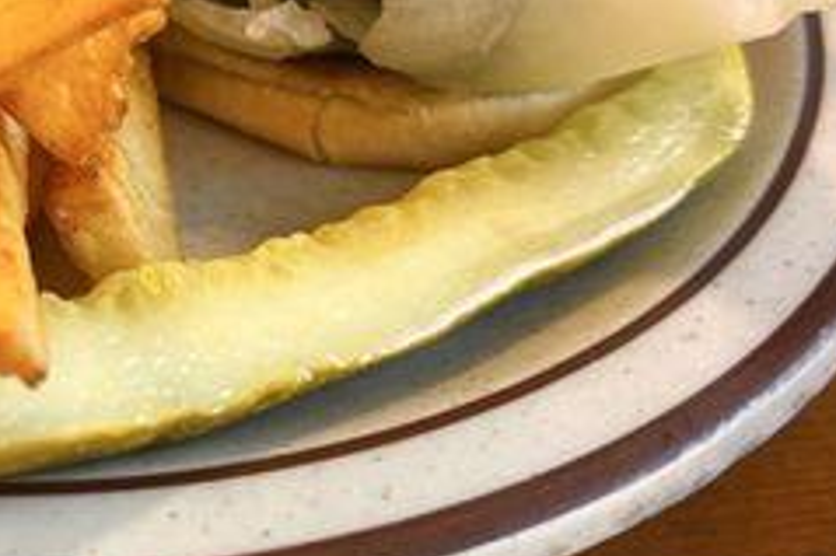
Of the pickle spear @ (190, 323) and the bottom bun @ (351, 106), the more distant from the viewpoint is the bottom bun.
